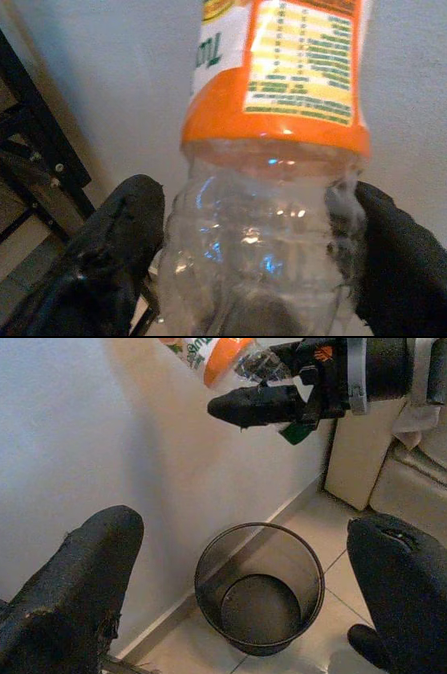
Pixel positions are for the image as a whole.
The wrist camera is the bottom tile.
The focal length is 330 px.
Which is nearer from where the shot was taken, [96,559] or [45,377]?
[96,559]

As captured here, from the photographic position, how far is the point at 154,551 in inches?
24.19

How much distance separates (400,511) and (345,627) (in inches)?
13.53

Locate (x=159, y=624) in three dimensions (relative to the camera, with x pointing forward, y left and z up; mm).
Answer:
(781, 153, -279)

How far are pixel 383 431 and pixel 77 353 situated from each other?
66.4cm

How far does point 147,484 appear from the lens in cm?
49.1

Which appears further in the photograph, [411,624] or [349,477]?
[349,477]

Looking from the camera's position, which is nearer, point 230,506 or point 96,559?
point 96,559

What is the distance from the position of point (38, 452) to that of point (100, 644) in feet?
1.091

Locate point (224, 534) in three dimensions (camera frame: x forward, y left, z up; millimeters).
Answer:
(743, -2, -64)

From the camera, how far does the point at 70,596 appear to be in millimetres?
61

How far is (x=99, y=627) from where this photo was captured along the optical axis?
0.072 m

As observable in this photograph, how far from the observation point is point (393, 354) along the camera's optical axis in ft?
0.694

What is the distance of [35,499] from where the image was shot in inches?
14.67

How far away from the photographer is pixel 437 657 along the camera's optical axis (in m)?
0.066

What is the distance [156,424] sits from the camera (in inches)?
16.98
